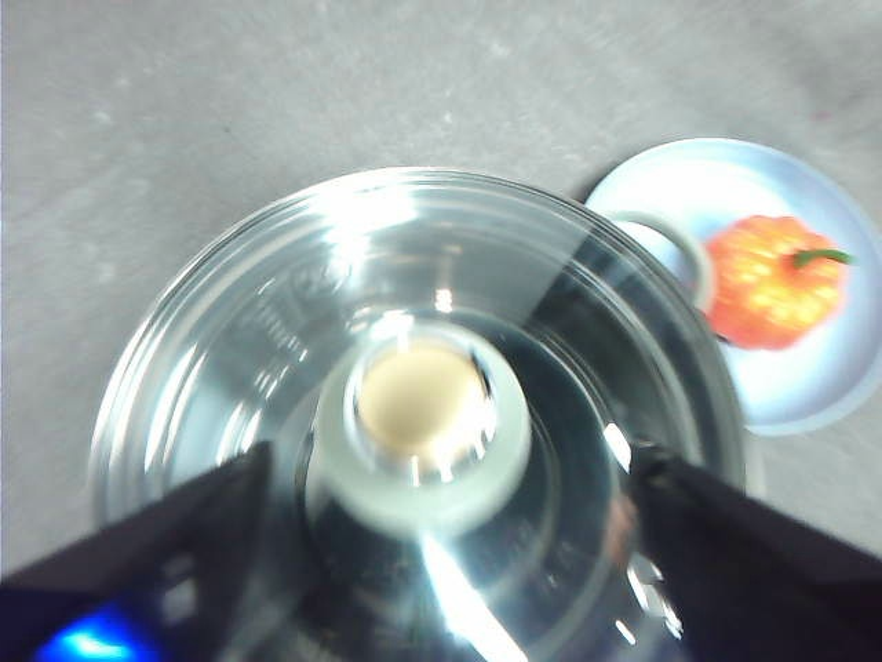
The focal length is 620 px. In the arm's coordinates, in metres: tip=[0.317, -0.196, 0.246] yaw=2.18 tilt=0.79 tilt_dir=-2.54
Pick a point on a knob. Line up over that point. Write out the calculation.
Knob: pixel (418, 432)
Going straight down, the gripper lands at: (451, 507)
Offset right in the image ≈ -0.010 m
Offset up in the image ≈ 0.018 m
Image right, in the arm's axes = (cos(yaw), sin(yaw)) = (cos(2.18), sin(2.18)) = (-0.572, 0.820)
Image up, in the arm's axes = (-sin(yaw), cos(yaw)) = (-0.820, -0.572)
Move = offset right · image right + offset up · image up = -0.010 · (-0.572, 0.820) + 0.018 · (-0.820, -0.572) = (-0.009, -0.018) m
New position = tip + move = (0.317, -0.196) + (-0.009, -0.018) = (0.308, -0.214) m
Distance to move = √((-0.009)² + (-0.018)²) = 0.02012 m
Lined up before the move (within 0.02 m)? 0.02012 ≥ 0.02, so no
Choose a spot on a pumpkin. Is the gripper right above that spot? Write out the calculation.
Pumpkin: pixel (776, 282)
Going straight down, the gripper lands at: (451, 507)
Offset right in the image ≈ 0.180 m
Offset up in the image ≈ 0.138 m
Image right, in the arm's axes = (cos(yaw), sin(yaw)) = (cos(2.18), sin(2.18)) = (-0.572, 0.820)
Image up, in the arm's axes = (-sin(yaw), cos(yaw)) = (-0.820, -0.572)
Move = offset right · image right + offset up · image up = 0.180 · (-0.572, 0.820) + 0.138 · (-0.820, -0.572) = (-0.216, 0.069) m
New position = tip + move = (0.317, -0.196) + (-0.216, 0.069) = (0.101, -0.127) m
Distance to move = √((-0.216)² + 0.069²) = 0.227 m
Lined up (within 0.02 m)? 0.227 ≥ 0.02, so no
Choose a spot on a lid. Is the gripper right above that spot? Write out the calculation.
Lid: pixel (250, 359)
Going straight down, the gripper lands at: (451, 507)
Offset right in the image ≈ -0.094 m
Offset up in the image ≈ 0.079 m
Image right, in the arm's axes = (cos(yaw), sin(yaw)) = (cos(2.18), sin(2.18)) = (-0.572, 0.820)
Image up, in the arm's axes = (-sin(yaw), cos(yaw)) = (-0.820, -0.572)
Move = offset right · image right + offset up · image up = -0.094 · (-0.572, 0.820) + 0.079 · (-0.820, -0.572) = (-0.011, -0.122) m
New position = tip + move = (0.317, -0.196) + (-0.011, -0.122) = (0.306, -0.318) m
Distance to move = √((-0.011)² + (-0.122)²) = 0.122 m
Lined up (within 0.02 m)? 0.122 ≥ 0.02, so no
